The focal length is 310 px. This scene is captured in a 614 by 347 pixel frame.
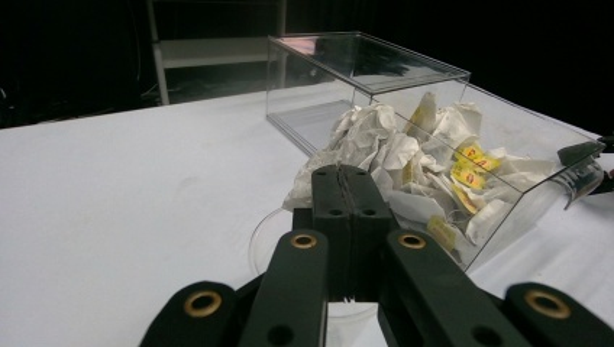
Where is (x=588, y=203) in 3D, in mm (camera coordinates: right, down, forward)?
(328, 35, 360)

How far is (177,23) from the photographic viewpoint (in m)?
1.63

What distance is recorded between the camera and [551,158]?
11.72 inches

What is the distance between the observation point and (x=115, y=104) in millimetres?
1471

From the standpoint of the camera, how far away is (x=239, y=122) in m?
0.43

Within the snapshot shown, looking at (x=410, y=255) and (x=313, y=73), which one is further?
(x=313, y=73)

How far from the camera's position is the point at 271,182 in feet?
1.08

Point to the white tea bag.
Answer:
[300,195]

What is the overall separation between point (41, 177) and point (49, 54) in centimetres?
137.8

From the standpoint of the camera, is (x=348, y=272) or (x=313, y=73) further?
(x=313, y=73)

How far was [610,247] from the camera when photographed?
30.2 cm

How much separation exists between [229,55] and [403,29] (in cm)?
95.8

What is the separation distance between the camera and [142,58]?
5.390 feet

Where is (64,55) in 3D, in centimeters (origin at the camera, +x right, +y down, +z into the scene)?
(-101.4, -49.5, 130.7)

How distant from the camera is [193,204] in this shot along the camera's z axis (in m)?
0.29

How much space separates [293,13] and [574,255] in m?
1.92

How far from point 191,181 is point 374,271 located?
0.27m

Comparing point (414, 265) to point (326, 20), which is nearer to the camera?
point (414, 265)
